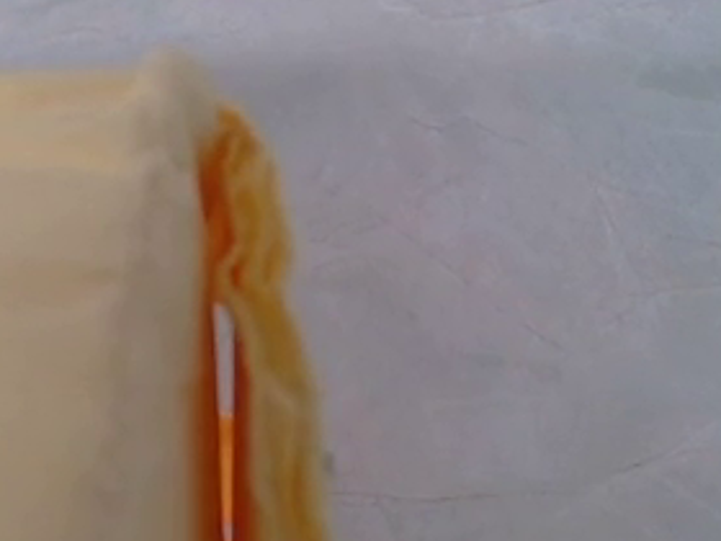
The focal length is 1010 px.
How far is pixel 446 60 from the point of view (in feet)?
0.98

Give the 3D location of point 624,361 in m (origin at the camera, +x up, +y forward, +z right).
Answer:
(-0.022, 0.245, 0.060)

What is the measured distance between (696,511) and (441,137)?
4.60 inches

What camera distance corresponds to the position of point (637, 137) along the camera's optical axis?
10.95 inches

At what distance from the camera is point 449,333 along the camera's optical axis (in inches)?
9.98

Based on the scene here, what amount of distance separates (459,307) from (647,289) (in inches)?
1.73

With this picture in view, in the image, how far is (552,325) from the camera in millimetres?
252

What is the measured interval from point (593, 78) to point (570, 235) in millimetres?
50

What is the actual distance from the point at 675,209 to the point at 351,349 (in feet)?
0.28

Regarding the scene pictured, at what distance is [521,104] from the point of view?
11.32 inches

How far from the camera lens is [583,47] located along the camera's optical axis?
296mm

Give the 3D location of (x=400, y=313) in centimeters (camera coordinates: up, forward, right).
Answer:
(-1.1, 25.7, 0.9)

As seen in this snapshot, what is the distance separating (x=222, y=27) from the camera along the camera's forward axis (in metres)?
0.31

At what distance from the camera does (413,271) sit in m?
0.26

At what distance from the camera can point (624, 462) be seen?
0.23m

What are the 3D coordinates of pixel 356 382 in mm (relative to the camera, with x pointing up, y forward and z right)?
(-27, 248, -1)
